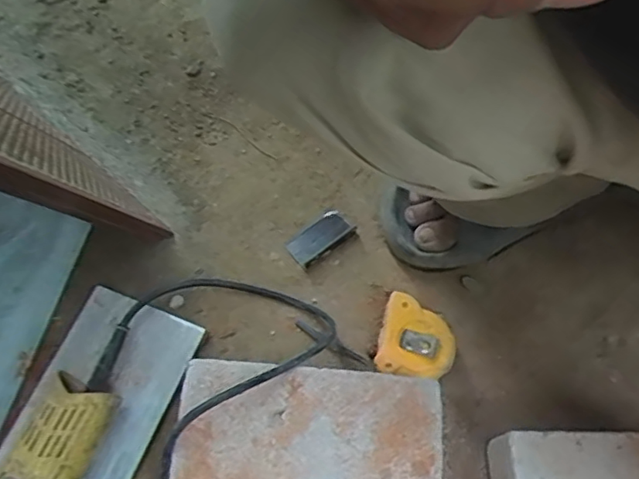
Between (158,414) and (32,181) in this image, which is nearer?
(32,181)

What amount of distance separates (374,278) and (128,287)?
235mm

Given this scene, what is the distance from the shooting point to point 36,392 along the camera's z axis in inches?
21.08

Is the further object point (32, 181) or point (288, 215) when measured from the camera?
point (288, 215)

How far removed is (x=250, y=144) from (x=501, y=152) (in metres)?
0.426

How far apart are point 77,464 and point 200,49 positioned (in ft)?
1.502

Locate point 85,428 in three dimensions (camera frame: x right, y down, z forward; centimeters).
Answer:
(-18.0, 14.5, 46.6)

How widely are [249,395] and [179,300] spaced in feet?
0.490

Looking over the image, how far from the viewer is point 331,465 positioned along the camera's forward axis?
44.1 cm

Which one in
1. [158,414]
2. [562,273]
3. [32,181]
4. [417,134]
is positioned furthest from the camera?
[562,273]

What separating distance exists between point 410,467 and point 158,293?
0.885 feet

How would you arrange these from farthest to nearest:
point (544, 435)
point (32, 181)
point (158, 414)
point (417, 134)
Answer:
point (158, 414) > point (544, 435) > point (32, 181) > point (417, 134)

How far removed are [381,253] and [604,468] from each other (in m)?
0.262

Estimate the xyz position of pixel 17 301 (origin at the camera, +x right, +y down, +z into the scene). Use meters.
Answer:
(-0.271, 0.056, 0.545)

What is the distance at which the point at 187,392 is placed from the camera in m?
0.466

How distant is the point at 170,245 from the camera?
59.9 centimetres

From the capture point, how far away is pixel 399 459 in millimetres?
442

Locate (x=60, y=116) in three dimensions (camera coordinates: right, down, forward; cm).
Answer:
(-28.0, -13.4, 65.7)

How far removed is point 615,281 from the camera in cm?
58.0

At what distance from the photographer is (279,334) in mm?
559

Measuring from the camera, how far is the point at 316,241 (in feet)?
1.952

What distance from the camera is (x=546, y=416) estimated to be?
52.9cm
